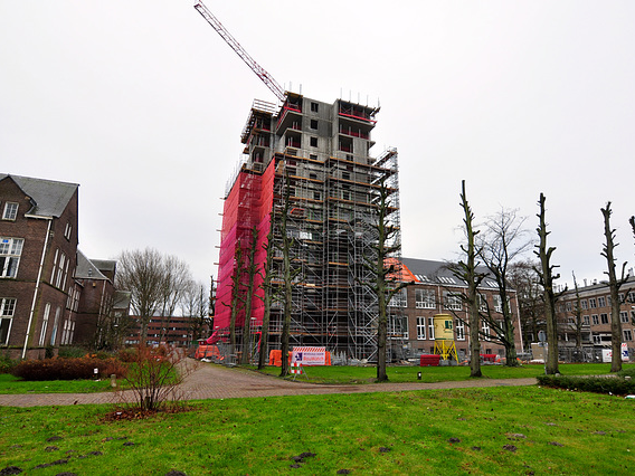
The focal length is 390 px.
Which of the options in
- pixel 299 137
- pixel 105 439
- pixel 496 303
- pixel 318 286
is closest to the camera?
pixel 105 439

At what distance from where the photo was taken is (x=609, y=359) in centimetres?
3769

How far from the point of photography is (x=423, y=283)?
5729 centimetres

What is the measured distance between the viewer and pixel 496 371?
2567 centimetres

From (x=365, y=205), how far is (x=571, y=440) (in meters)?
40.7

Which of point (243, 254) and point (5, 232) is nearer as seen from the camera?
point (5, 232)

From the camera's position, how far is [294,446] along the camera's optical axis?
7400mm

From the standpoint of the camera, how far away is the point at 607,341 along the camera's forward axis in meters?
71.7

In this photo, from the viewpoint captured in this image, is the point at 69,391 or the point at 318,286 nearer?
the point at 69,391

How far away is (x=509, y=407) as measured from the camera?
10990 mm

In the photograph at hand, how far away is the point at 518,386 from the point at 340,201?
1283 inches

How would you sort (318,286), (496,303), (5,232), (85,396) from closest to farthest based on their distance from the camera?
(85,396) < (5,232) < (318,286) < (496,303)

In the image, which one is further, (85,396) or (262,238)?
(262,238)

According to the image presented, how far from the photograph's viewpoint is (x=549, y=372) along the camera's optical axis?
1959 centimetres

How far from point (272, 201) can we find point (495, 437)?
39.2 meters

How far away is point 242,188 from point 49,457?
154 feet

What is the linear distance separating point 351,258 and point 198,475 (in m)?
38.7

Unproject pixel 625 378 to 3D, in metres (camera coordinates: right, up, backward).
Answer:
(10.90, -4.95, -13.61)

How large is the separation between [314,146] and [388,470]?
49.2 m

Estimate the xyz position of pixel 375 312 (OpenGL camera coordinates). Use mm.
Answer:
(6374, -8173, -43212)

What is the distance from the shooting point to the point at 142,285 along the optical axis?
45.3m

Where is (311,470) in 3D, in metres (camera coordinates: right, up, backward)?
(-0.09, -3.65, -6.18)

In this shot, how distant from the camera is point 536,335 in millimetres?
52572
